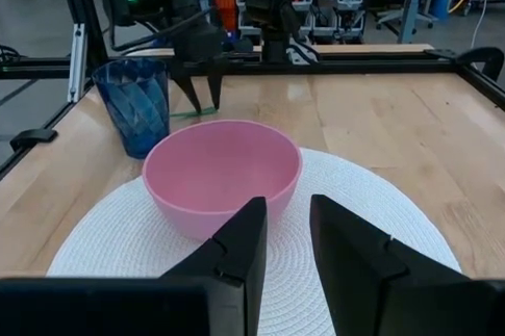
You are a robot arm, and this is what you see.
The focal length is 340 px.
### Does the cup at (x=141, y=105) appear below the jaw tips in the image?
no

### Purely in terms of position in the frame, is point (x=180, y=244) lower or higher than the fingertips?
lower

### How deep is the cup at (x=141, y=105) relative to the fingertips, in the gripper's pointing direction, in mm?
315 millimetres

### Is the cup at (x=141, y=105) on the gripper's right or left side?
left

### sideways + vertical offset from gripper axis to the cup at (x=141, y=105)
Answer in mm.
left: 152 millimetres and down: 38 millimetres

